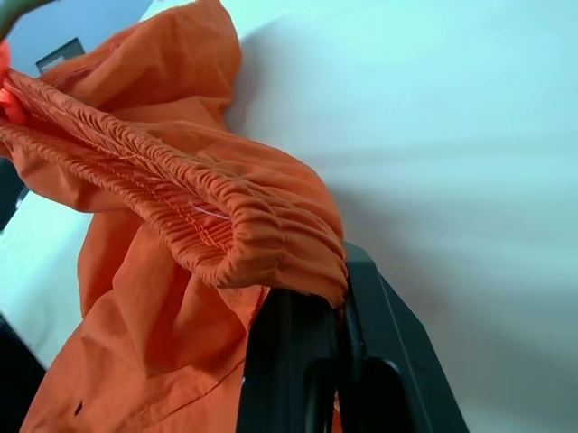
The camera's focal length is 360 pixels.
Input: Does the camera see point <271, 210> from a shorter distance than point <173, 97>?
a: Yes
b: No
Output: a
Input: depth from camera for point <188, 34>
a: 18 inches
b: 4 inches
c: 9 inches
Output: c
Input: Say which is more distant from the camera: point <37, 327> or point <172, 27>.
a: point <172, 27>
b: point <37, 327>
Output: b
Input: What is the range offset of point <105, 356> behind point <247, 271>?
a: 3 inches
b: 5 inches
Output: b
